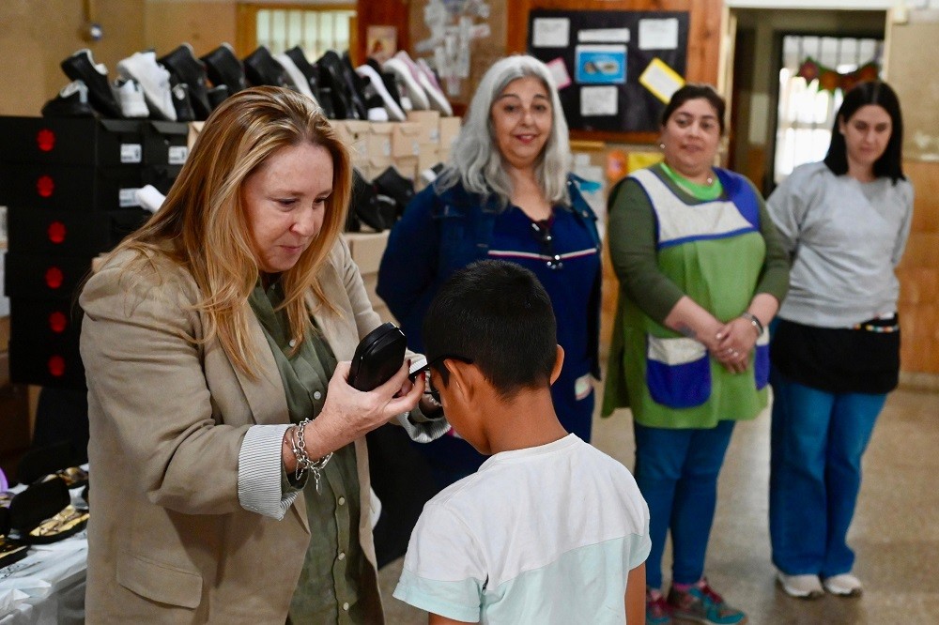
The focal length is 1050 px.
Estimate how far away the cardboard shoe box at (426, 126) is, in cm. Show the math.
Edge pixels: (407, 120), (439, 120)
True size parallel to the image plane ~ 15.5 cm
Apparent size = 439 - 407 = 32 px
Depth = focal length * true size / apparent size = 1050 * 15.5 / 32 = 508.6 cm
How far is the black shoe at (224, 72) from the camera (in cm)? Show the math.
Edge pixels: (211, 50), (238, 92)
True size parallel to the image plane ~ 18.5 cm
Apparent size = sqrt((238 - 211)**2 + (92 - 50)**2) = 50 px
Depth = focal length * true size / apparent size = 1050 * 18.5 / 50 = 388.5 cm
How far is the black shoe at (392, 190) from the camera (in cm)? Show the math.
Edge pixels: (373, 179), (403, 213)
True size parallel to the image plane ~ 18.5 cm
Apparent size = sqrt((403 - 373)**2 + (213 - 179)**2) = 45 px
Depth = focal length * true size / apparent size = 1050 * 18.5 / 45 = 431.7 cm
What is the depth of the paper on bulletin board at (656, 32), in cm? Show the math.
Edge pixels: (638, 34), (678, 34)
True size parallel to the image plane ~ 23.8 cm
Apparent size = 678 - 638 = 40 px
Depth = focal length * true size / apparent size = 1050 * 23.8 / 40 = 624.8 cm
